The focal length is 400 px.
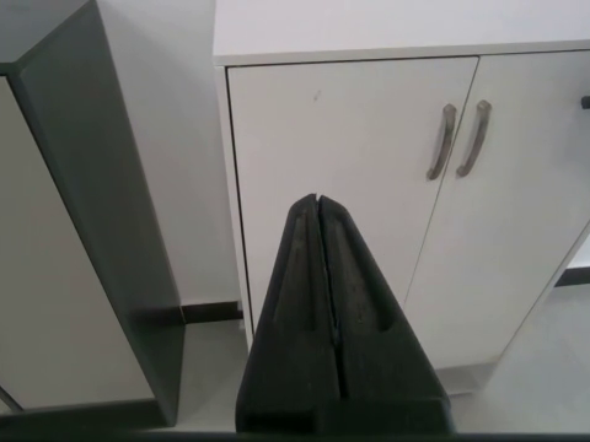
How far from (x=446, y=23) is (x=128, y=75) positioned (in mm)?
514

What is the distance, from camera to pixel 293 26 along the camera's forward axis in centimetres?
47.1

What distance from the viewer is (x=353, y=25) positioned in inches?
18.72

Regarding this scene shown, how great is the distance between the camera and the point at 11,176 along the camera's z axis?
1.494ft

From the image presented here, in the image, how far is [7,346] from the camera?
648 mm

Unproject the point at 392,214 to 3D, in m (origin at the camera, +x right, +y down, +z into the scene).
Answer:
(0.141, -0.010, 0.580)

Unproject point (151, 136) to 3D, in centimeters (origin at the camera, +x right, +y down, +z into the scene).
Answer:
(-27.6, -16.2, 76.0)

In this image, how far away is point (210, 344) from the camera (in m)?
1.072

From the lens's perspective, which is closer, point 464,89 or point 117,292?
point 464,89

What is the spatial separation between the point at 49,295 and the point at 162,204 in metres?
0.322

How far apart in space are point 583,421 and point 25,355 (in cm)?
122.5

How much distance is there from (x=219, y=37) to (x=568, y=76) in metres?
0.416

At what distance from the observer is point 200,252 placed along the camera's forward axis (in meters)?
0.966

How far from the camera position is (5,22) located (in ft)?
1.579

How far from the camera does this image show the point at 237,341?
1.076 metres

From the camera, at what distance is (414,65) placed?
0.443 m

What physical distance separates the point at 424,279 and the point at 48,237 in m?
0.590

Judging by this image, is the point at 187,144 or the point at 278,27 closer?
the point at 278,27

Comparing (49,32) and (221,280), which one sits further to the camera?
(221,280)

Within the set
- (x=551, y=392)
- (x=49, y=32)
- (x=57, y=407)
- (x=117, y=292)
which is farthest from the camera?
(x=551, y=392)

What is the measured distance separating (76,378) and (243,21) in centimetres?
69.3

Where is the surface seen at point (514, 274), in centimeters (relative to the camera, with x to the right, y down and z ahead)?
(40.0, 9.8, 73.2)

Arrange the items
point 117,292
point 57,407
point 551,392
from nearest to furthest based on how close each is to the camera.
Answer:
1. point 117,292
2. point 57,407
3. point 551,392
